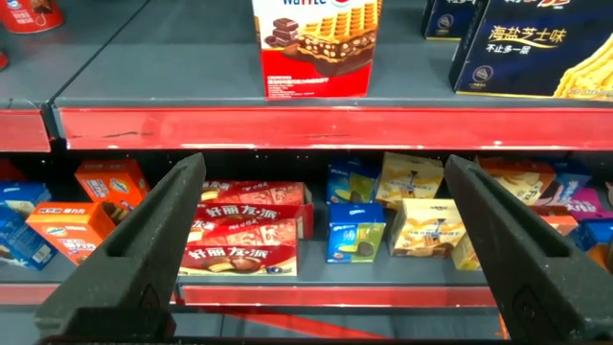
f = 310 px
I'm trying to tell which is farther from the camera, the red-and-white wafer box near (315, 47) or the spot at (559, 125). the spot at (559, 125)
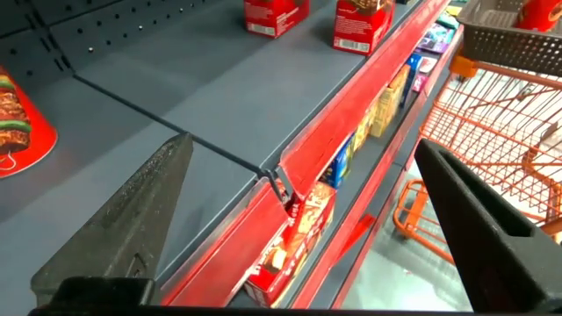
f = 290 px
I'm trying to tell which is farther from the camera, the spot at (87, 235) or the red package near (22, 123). the red package near (22, 123)
